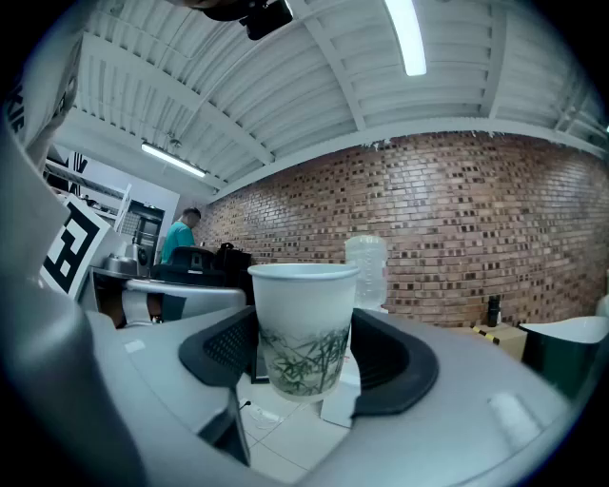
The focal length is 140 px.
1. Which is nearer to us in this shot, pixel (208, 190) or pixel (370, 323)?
pixel (370, 323)
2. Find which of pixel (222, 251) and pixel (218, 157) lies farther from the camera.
pixel (218, 157)
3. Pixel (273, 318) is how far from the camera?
approximately 0.06 meters
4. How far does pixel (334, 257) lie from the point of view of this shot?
approximately 1.24 meters
